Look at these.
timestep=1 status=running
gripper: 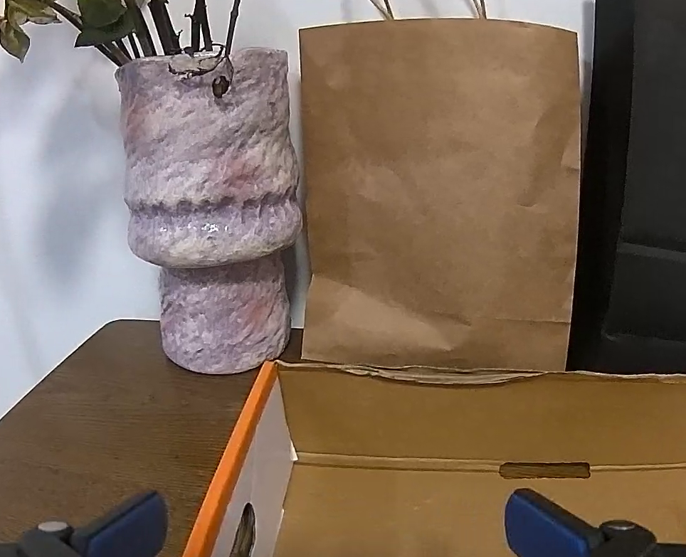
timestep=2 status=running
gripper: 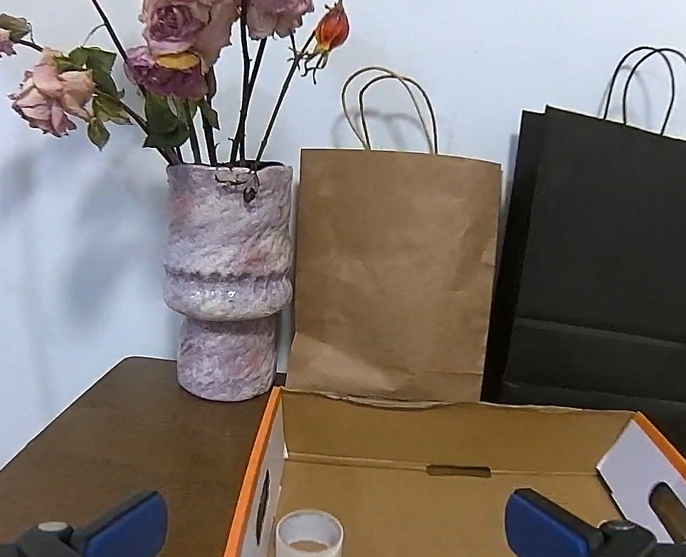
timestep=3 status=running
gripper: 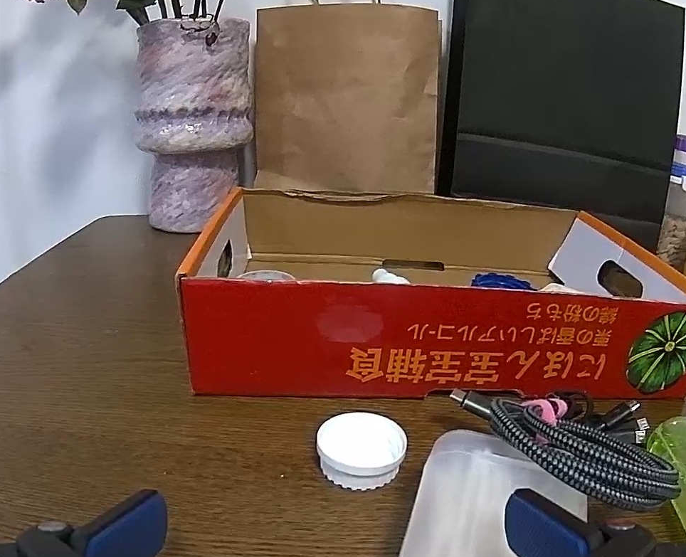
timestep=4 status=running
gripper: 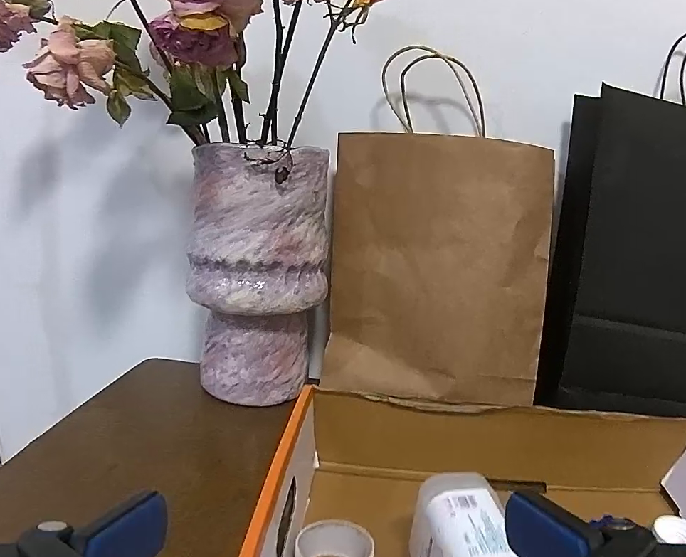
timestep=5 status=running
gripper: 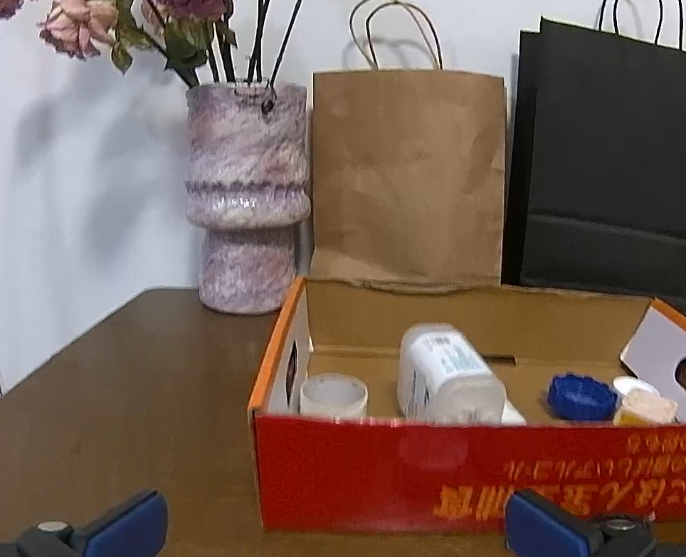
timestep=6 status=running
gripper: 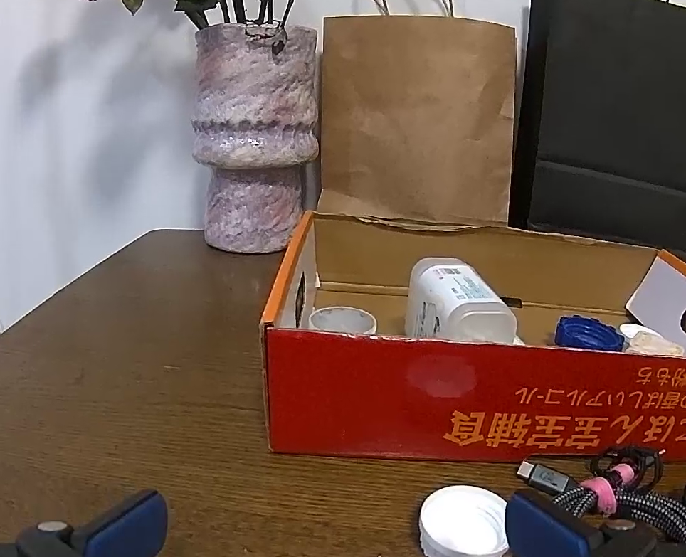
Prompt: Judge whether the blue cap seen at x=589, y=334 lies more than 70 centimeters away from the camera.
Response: No

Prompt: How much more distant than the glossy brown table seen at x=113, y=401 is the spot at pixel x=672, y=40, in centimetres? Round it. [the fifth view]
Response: 15 centimeters

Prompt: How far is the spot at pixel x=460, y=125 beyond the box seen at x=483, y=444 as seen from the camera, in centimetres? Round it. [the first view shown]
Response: 6 centimeters

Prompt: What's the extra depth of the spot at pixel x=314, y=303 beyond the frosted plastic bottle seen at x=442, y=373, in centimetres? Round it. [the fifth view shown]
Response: 16 centimeters

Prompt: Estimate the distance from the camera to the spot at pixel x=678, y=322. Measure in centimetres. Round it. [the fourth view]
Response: 40 centimeters

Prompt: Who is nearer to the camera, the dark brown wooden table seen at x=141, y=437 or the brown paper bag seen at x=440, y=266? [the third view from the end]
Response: The dark brown wooden table

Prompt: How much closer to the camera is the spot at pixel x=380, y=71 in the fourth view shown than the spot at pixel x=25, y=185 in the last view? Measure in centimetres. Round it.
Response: 17 centimeters

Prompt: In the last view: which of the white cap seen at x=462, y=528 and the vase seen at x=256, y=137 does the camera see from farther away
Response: The vase

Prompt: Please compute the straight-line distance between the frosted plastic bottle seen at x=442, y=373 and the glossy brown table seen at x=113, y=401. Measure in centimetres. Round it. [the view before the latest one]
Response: 24 centimeters

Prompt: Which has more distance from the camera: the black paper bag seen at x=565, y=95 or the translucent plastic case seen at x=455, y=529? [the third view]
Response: The black paper bag

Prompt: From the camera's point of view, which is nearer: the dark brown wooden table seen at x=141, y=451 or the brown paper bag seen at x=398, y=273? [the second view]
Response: The dark brown wooden table

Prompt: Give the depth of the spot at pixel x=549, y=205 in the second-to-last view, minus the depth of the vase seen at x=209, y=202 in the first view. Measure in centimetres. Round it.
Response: 15 centimeters

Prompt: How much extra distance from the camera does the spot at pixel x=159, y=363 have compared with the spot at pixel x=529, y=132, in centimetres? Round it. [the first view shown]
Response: 7 centimeters

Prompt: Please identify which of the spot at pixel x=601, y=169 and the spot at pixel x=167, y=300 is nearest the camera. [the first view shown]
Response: The spot at pixel x=601, y=169

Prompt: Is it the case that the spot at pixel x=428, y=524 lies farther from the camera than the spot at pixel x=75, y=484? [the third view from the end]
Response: No

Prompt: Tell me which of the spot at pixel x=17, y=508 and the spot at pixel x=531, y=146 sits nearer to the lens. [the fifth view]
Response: The spot at pixel x=17, y=508

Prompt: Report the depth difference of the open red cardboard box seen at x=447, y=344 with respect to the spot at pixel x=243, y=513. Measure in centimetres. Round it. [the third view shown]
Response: 7 centimeters

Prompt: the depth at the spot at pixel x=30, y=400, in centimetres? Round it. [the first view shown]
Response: 37 centimeters

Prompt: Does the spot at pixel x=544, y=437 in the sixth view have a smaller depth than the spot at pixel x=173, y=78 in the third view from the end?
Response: Yes

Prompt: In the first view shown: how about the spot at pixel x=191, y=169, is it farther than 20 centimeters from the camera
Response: Yes

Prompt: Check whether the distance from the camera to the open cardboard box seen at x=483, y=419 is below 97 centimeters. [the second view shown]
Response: Yes

